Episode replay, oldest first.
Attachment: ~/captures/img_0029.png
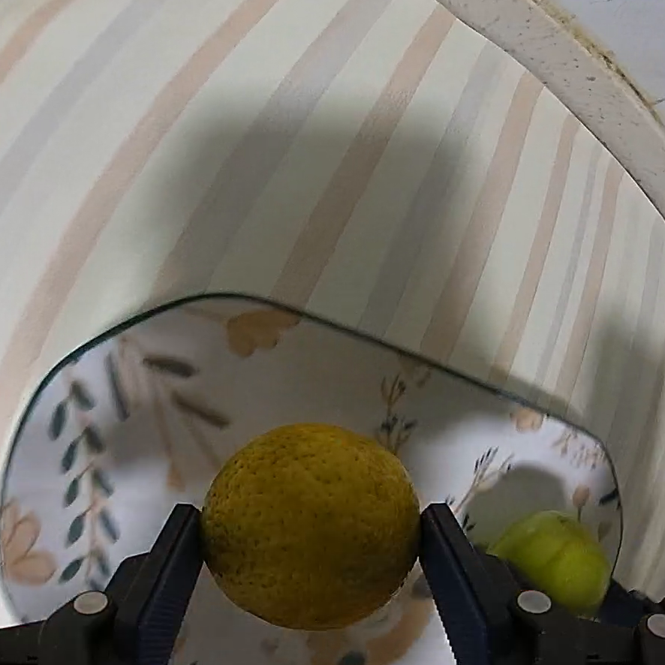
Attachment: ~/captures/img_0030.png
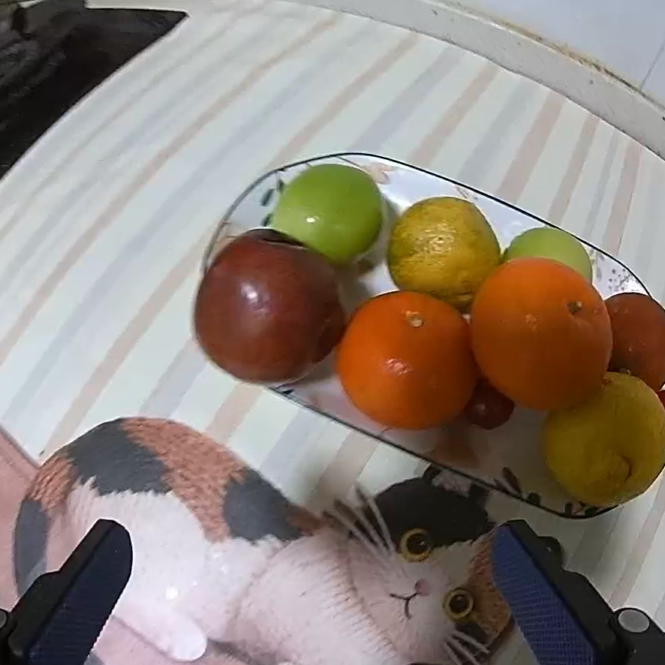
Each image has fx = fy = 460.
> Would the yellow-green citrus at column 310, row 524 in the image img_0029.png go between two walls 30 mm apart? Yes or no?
no
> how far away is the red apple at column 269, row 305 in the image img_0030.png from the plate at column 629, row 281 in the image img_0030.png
around 216 mm
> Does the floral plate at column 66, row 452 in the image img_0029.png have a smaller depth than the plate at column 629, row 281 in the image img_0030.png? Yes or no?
yes
